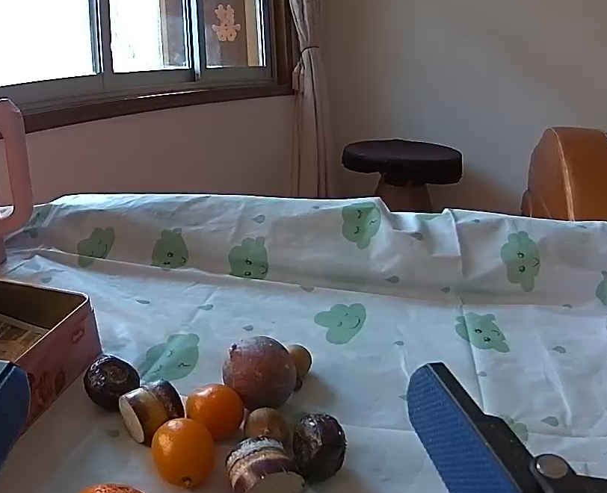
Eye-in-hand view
further back: the surface at (592, 146) or the surface at (348, 466): The surface at (592, 146).
depth to the surface at (346, 281): 0.46m.
the surface at (26, 168) z-depth: 0.46m.
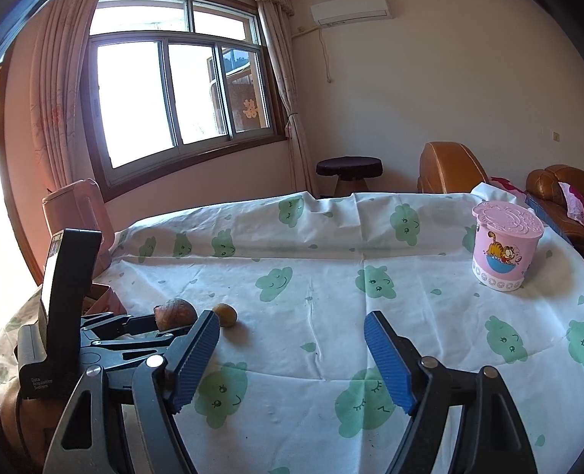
further back: the surface at (374, 134) or the surface at (243, 267): The surface at (374, 134).
depth to the surface at (365, 62): 1.77m.
the surface at (454, 414) z-depth: 0.10m.
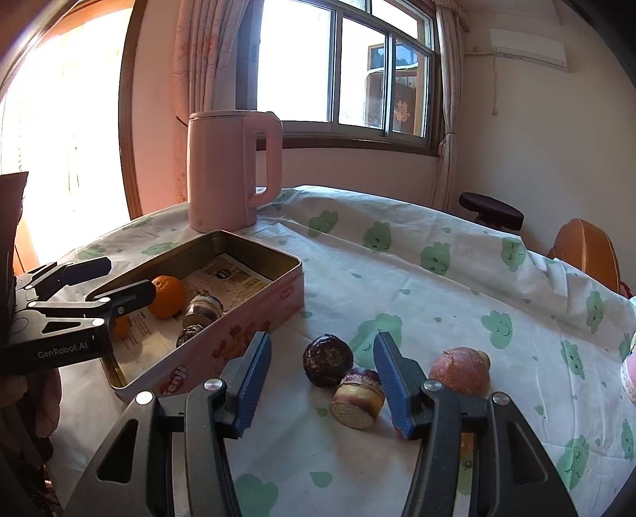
further back: the surface at (120, 185) or the surface at (268, 427): The surface at (120, 185).
depth to the surface at (519, 365): 0.17m.
the surface at (440, 415) z-depth: 0.06m.
